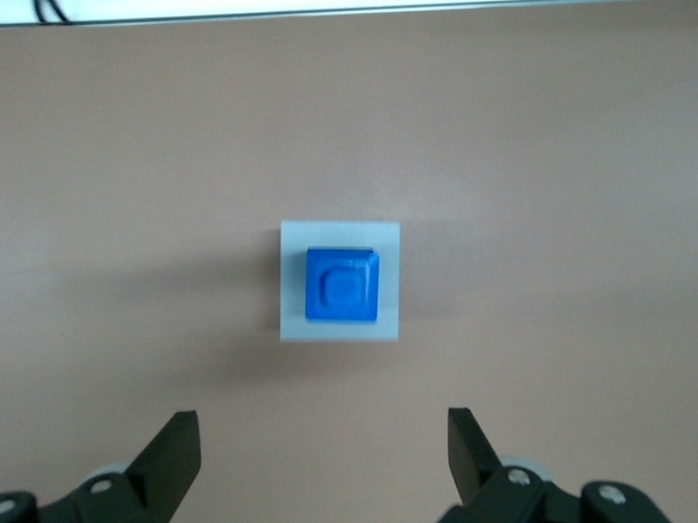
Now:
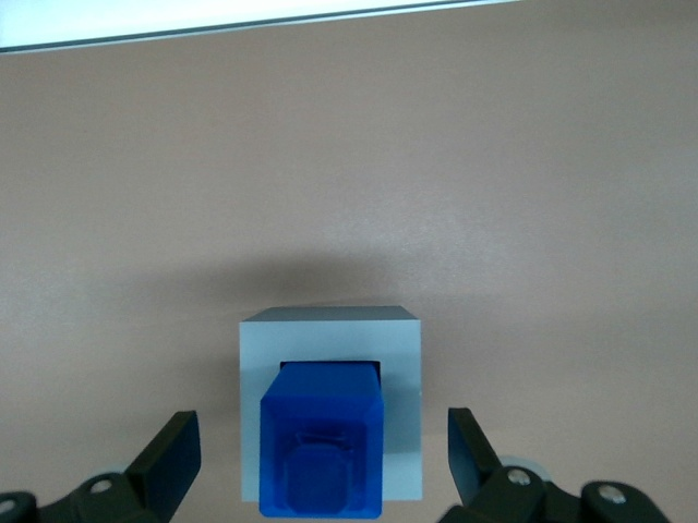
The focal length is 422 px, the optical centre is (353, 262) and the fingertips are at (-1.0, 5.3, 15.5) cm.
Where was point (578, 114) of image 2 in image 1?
[513, 93]
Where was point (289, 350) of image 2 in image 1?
[314, 239]
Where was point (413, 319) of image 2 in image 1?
[395, 223]
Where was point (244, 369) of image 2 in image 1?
[284, 253]
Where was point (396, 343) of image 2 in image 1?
[384, 238]
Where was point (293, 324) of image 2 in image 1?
[317, 222]
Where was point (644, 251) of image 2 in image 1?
[554, 193]
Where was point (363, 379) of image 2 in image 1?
[366, 250]
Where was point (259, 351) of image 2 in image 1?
[294, 239]
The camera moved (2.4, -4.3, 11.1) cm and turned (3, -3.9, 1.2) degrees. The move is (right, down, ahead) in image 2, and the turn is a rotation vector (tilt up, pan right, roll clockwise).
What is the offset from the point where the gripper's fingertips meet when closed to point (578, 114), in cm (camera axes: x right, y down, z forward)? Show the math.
In image 1: (513, 93)
Lens distortion: small
Without the rotation = (513, 93) rotated by (-3, 3.9, -1.2) degrees = (540, 110)
Disparity in x = 540 - 578 = -38 px
Pixels from centre = 540 - 353 = 187 px
Depth = (focal length × move right - pixels from centre × move ahead) / disparity = (422 × 2.4 - 187 × 11.1) / (-38) = (1012.8 - 2075.7) / (-38) = -1062.9 / (-38) = 28.0 cm
Right of the camera ≈ 15.1 cm
Down from the camera ≈ -9.9 cm
Offset = (right, down, depth) - fingertips = (15.1, -9.9, 28.0) - (-1.0, 5.3, 15.5) = (16.1, -15.2, 12.5) cm
Between the fingers? no
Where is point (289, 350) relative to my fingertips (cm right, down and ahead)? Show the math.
In image 1: (314, 239)
Lens distortion: small
Without the rotation = (314, 239) rotated by (-3, 3.9, -1.2) degrees = (343, 262)
Disparity in y = 262 - 350 = -88 px
Pixels from centre = 262 - 262 = 0 px
Depth = (focal length × move down - pixels from centre × move ahead) / disparity = (422 × (-4.3) - 0 × 11.1) / (-88) = (-1814.6 - 0) / (-88) = -1814.6 / (-88) = 20.6 cm
Right of the camera = (x - centre x) × depth / focal length = (289 - 353) × 20.6 / 422 = -3.1 cm
Down from the camera = (y - centre y) × depth / focal length = (350 - 262) × 20.6 / 422 = 4.3 cm
Offset = (right, down, depth) - fingertips = (-3.1, 4.3, 20.6) - (-1.0, 5.3, 15.5) = (-2.1, -1.0, 5.1) cm
Between the fingers? no
